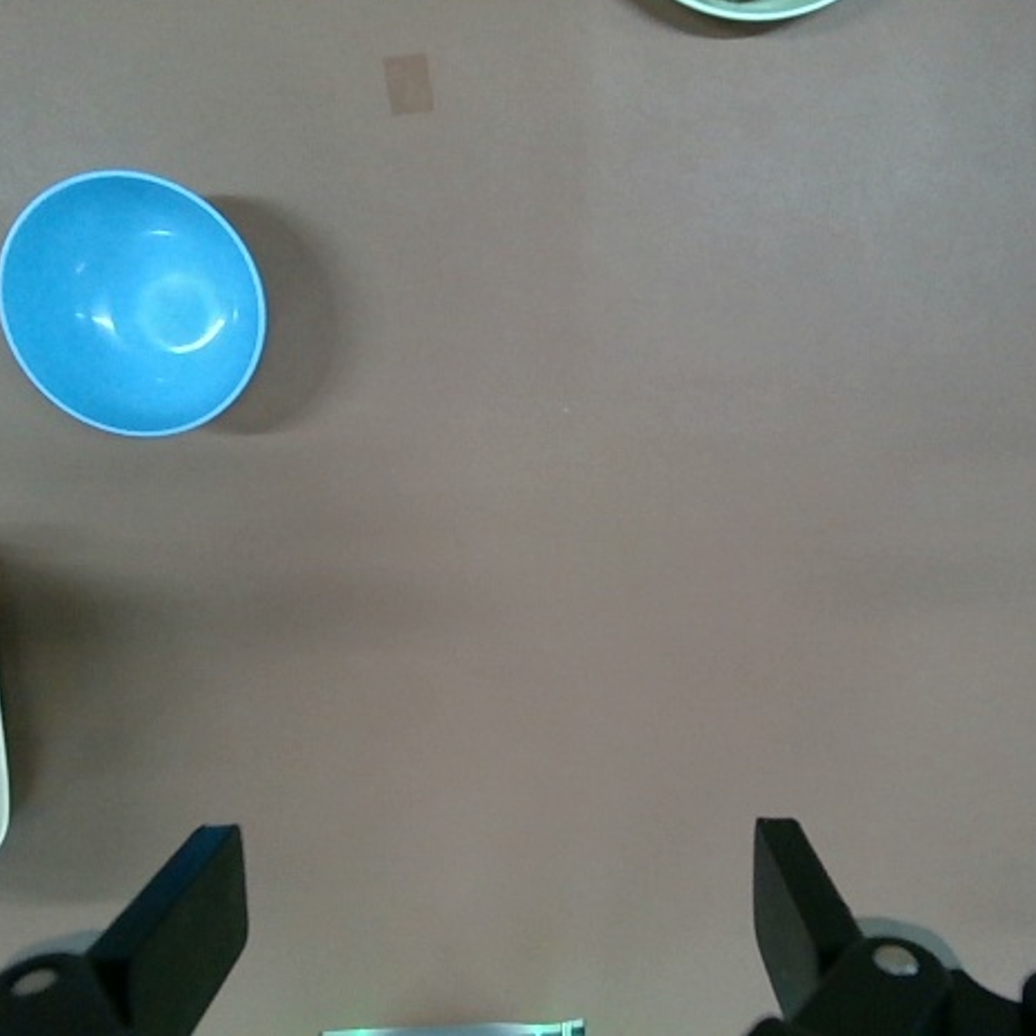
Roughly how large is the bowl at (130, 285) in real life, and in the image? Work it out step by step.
True span ≈ 13.2 cm
Edges: (42, 391), (218, 215)
Span in the image = √((218 - 42)² + (391 - 215)²) = 249 px
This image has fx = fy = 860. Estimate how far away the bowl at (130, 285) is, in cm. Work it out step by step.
Depth = focal length × true span / span in the image = 860 × 13.2 / 249 = 45.6 cm
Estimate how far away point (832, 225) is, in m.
0.506
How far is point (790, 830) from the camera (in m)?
0.141
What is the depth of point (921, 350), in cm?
52.8
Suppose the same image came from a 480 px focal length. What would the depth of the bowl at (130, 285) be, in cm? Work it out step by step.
Depth = focal length × true span / span in the image = 480 × 13.2 / 249 = 25.4 cm
